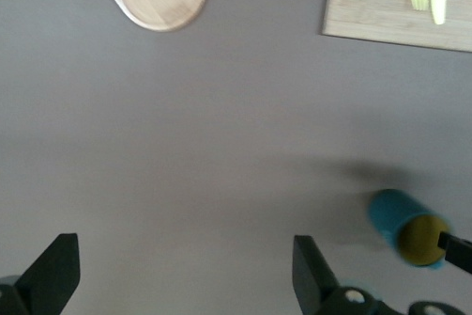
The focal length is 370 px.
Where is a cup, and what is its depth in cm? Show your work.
Position in the image: (408, 226)
Endpoints: (395, 250), (423, 206)
Size in pixels = √((423 − 395)² + (250 − 206)²) = 52 px
Physical size ≈ 7.3 cm
Depth = focal length × physical size / size in pixels = 370 × 7.3 / 52 = 51.9 cm
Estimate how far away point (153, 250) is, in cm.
61.4
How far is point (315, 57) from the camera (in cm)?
55.8
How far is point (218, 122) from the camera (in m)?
0.578
